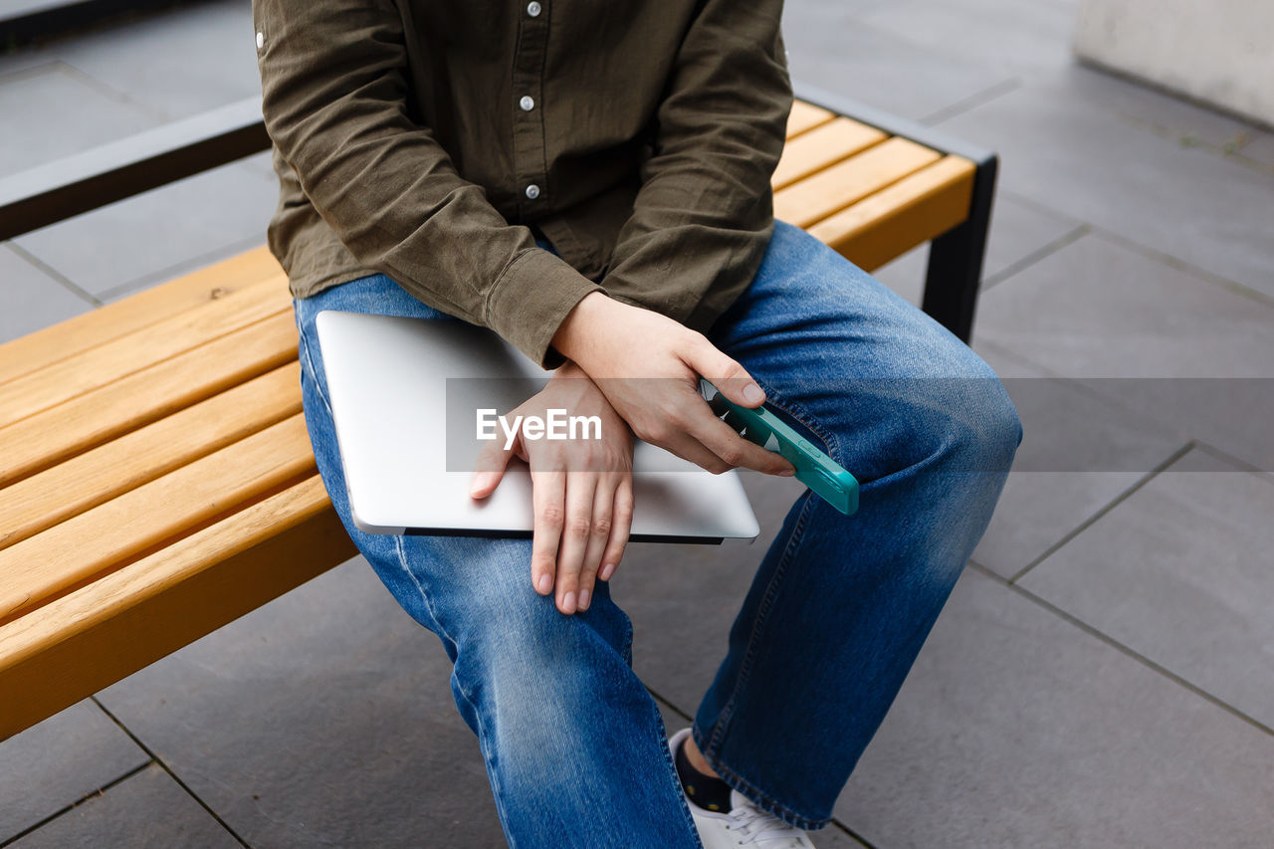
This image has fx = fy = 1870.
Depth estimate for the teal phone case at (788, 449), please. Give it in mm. ~1292 mm.
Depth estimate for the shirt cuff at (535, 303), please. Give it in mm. ~1320 mm.
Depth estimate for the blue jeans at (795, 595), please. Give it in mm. ~1417 mm.
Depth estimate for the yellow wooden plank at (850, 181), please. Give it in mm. ~1829 mm.
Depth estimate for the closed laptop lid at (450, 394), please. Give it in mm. ~1377 mm.
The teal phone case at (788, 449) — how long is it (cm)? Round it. ~14 cm.
